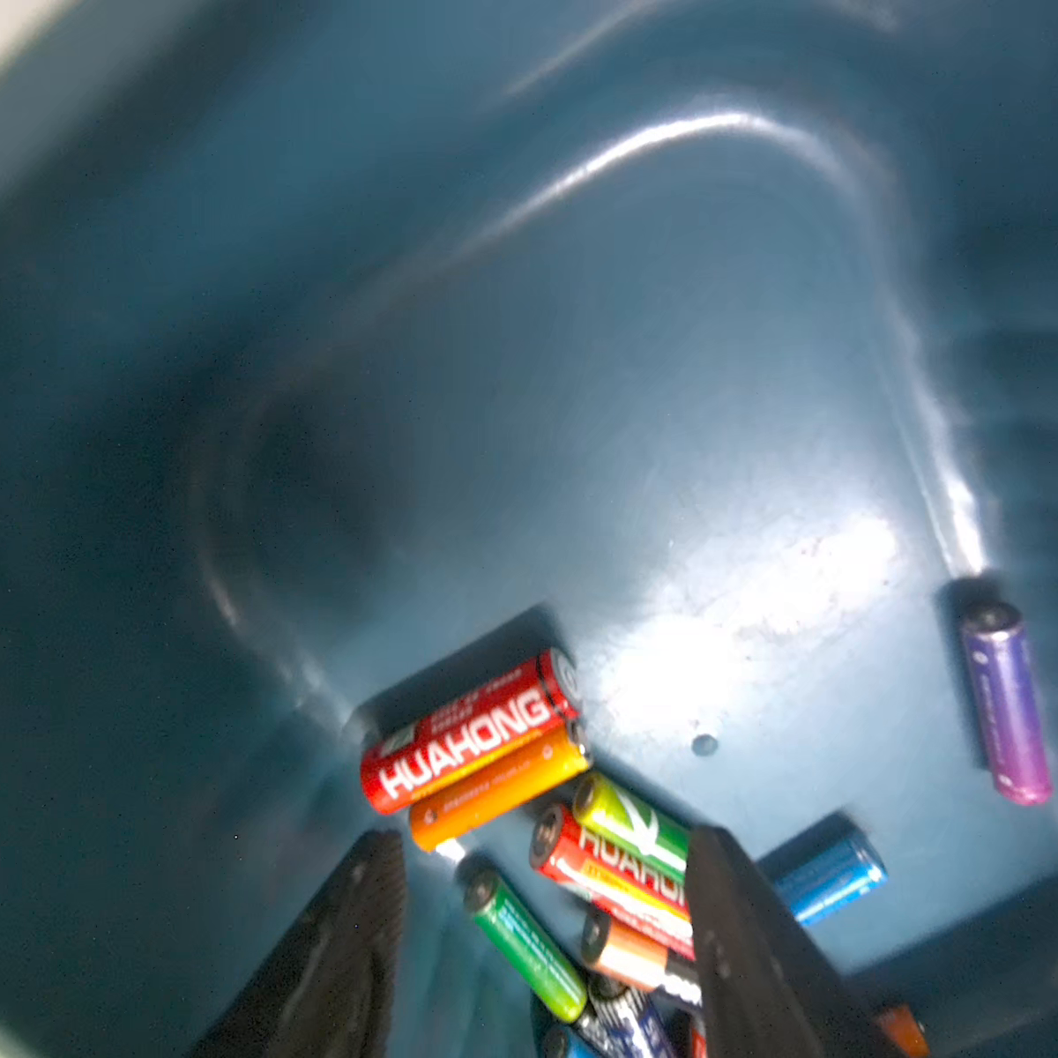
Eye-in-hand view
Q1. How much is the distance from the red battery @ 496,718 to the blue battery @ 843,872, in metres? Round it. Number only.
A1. 0.09

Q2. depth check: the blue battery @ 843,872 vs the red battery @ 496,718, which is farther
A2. blue battery

